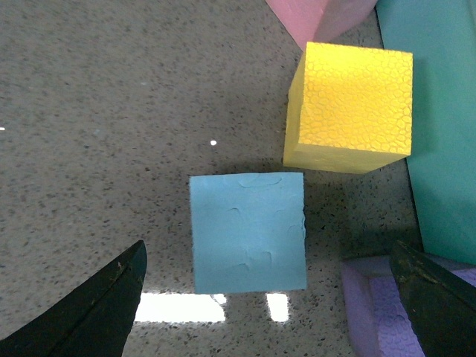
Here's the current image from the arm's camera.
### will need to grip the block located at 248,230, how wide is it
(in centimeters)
5.7 cm

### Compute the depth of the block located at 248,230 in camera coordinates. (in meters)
0.151 m

